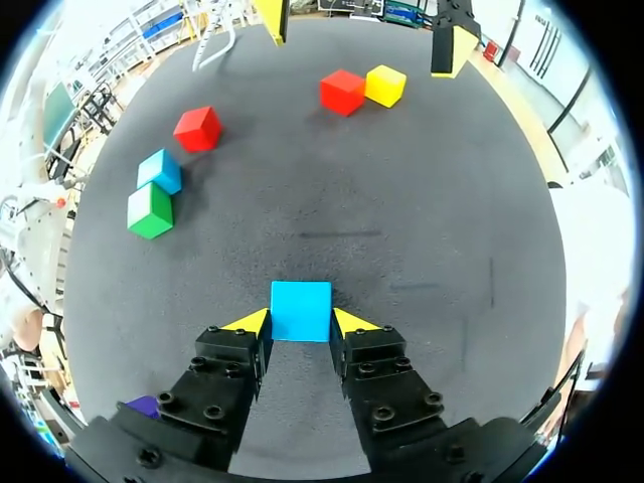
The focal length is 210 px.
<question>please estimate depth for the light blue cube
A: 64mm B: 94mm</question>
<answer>B</answer>
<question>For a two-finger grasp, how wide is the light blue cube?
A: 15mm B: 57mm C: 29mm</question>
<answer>C</answer>
